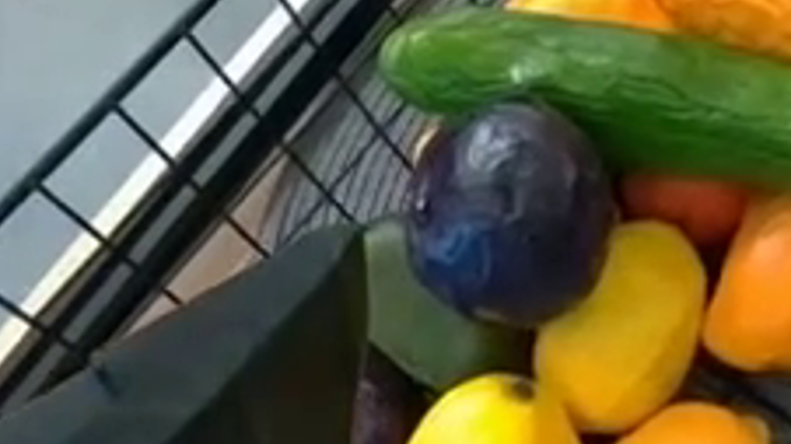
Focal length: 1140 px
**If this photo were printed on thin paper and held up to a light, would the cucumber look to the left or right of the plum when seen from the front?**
right

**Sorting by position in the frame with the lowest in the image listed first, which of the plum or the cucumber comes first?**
the plum

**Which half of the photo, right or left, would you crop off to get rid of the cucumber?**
right

